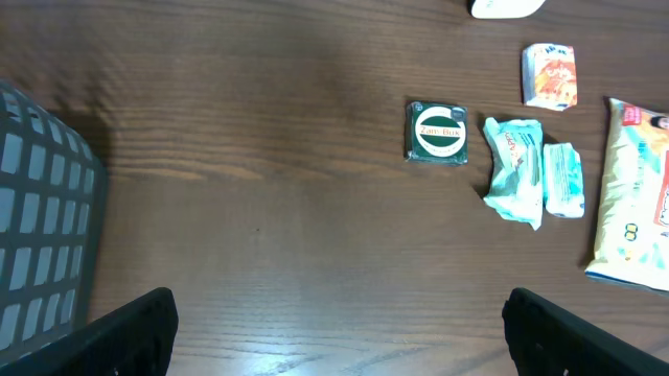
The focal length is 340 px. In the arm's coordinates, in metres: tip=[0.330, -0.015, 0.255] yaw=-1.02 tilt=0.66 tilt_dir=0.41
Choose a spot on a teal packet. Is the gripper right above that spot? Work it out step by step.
Teal packet: at (514, 137)
Where the gripper would land: (307, 269)
Error right in the picture ≈ 0.221 m
Error up in the picture ≈ 0.144 m
Picture right, in the arm's axes = (cos(yaw), sin(yaw)) = (cos(-1.02), sin(-1.02)) = (0.523, -0.852)
Picture up, in the arm's axes = (-sin(yaw), cos(yaw)) = (0.852, 0.523)
Move = error right × picture right + error up × picture up = 0.221 × (0.523, -0.852) + 0.144 × (0.852, 0.523) = (0.238, -0.113) m
Goal = tip + move = (0.330, -0.015) + (0.238, -0.113) = (0.568, -0.128) m
Distance to move = √(0.238² + (-0.113)²) = 0.263 m
Lined up (within 0.02 m)? 0.263 ≥ 0.02, so no
